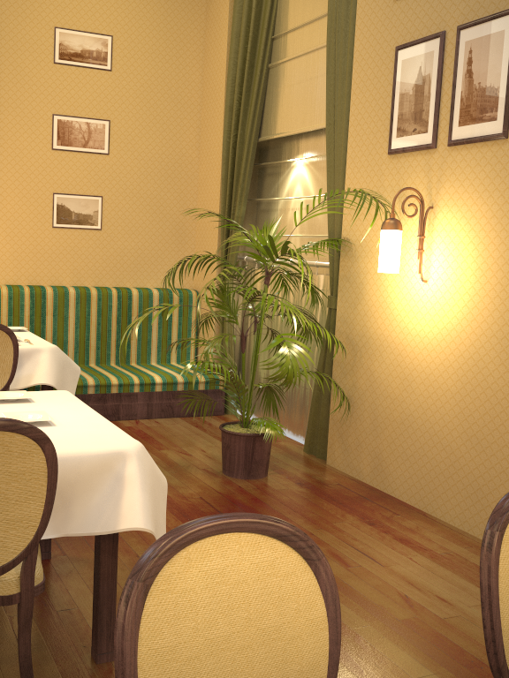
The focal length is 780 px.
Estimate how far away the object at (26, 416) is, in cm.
286.4
